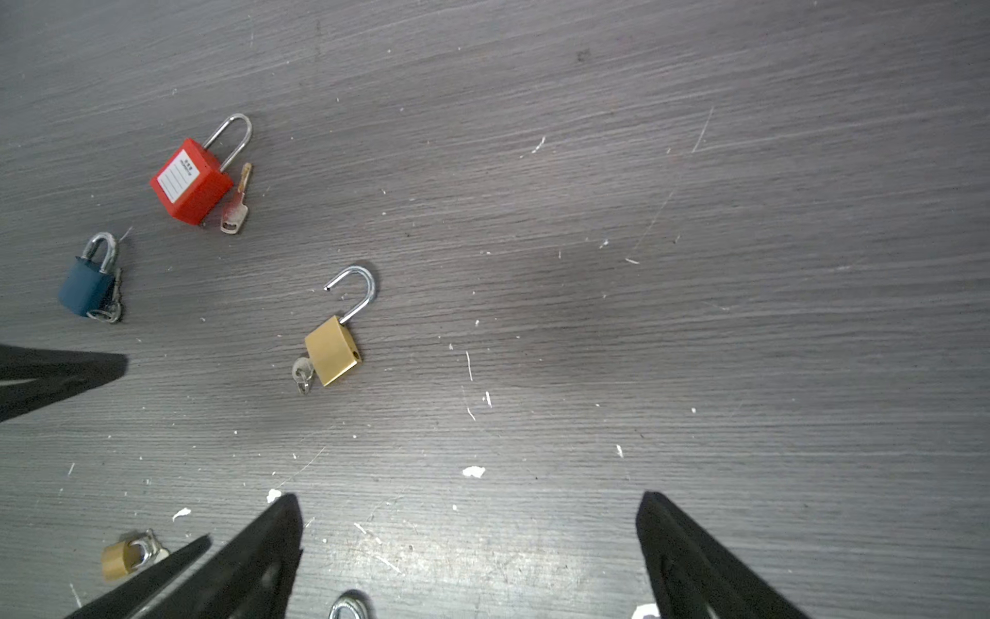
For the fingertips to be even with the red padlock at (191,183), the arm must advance 20.7 centimeters.
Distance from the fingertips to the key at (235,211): 27.6 centimeters.
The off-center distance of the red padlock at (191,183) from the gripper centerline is 20.3 centimeters left.
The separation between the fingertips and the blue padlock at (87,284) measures 35.8 centimeters.
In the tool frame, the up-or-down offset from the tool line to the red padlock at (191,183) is 5.3 centimeters up.
